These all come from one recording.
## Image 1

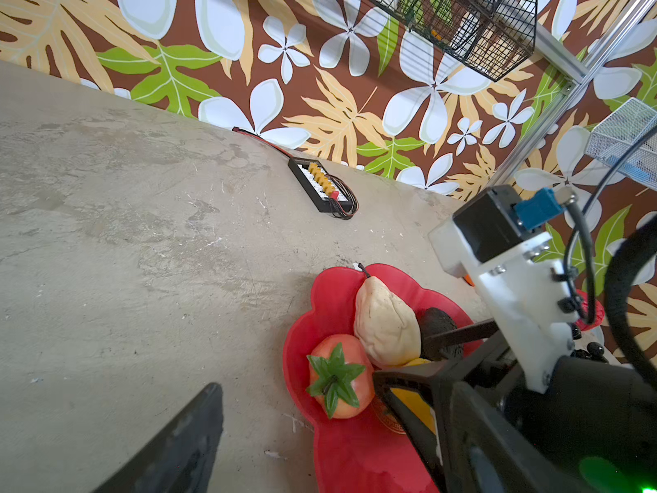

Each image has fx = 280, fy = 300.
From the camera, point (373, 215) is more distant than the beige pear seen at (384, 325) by 10.8 in.
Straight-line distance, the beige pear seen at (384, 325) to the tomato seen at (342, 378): 2.7 in.
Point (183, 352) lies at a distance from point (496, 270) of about 9.3 in.
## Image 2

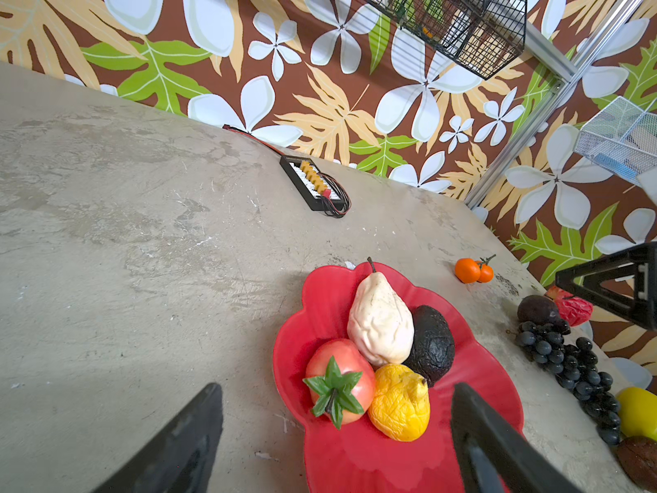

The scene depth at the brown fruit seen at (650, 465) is 12.5 in.
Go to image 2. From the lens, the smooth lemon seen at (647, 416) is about 14.1 in away.
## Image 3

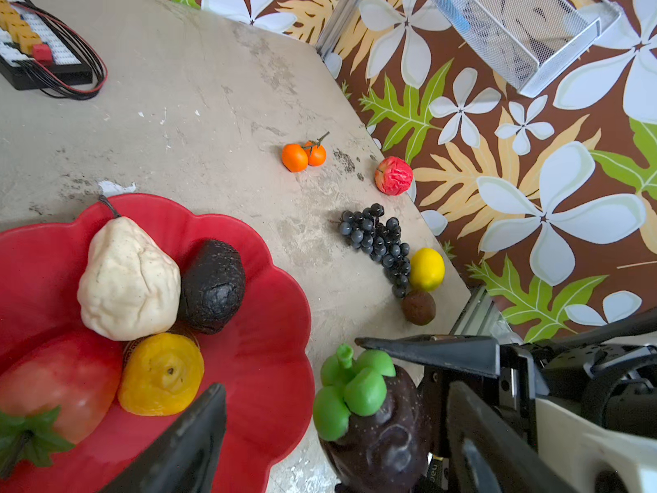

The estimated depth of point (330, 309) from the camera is 15.0 in.
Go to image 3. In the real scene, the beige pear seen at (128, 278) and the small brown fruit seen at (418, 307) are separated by 14.7 in, point to point.
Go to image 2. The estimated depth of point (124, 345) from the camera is 8.7 in.
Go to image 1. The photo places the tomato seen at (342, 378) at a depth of 8.4 in.
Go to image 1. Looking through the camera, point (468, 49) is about 21.7 in away.
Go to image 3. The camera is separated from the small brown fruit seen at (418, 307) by 17.1 in.
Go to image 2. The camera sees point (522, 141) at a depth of 30.9 in.
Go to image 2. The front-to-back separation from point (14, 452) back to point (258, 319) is 4.7 in.
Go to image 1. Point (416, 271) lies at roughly 18.2 in from the camera.
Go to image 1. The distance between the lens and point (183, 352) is 9.2 in.
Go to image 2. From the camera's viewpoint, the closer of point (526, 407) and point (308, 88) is point (526, 407).
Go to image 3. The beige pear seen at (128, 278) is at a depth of 8.0 in.
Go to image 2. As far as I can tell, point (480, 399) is 3.3 in from the camera.
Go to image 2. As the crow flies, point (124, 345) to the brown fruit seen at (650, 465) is 22.6 in.
